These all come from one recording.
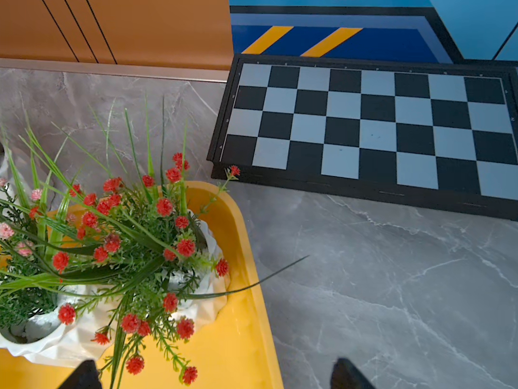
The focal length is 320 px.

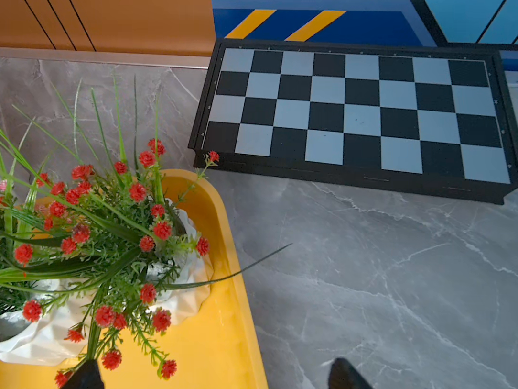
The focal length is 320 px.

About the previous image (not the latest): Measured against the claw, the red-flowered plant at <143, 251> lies left.
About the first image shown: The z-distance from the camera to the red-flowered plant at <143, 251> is 20.1 centimeters.
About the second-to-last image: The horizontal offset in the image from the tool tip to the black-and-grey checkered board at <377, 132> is 17.0 centimeters to the right.
